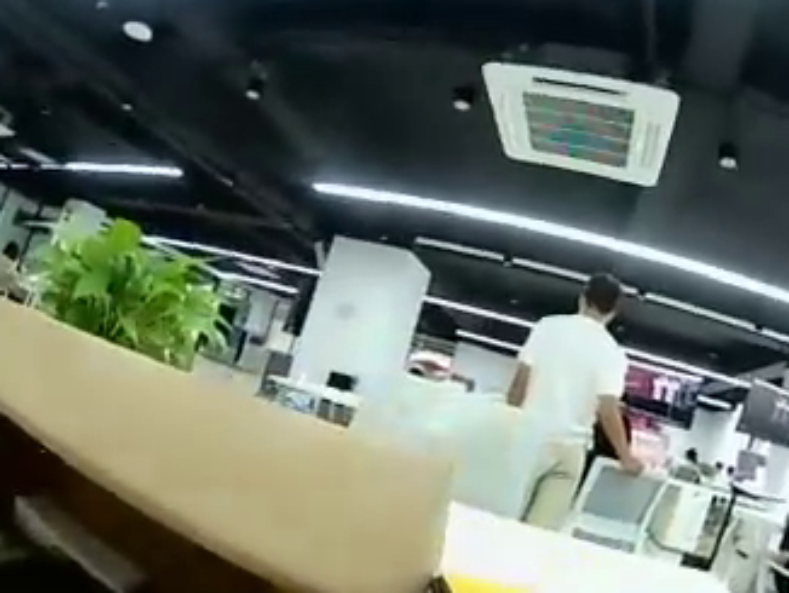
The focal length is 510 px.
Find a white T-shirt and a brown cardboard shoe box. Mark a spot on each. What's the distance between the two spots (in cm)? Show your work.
White T-shirt: pixel (572, 354), depth ~ 218.7 cm
Brown cardboard shoe box: pixel (238, 499), depth ~ 9.9 cm
Gap in the image plane ~ 86.0 cm
Depth gap = 218.7 - 9.9 = 208.8 cm
Total distance = sqrt(gap in the image plane**2 + depth gap**2) = sqrt(86.0**2 + 208.8**2) = 225.8 cm
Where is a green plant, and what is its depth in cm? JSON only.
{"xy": [141, 298], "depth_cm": 72.3}
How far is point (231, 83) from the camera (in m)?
3.150
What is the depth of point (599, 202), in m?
3.332
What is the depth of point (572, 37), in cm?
196.9
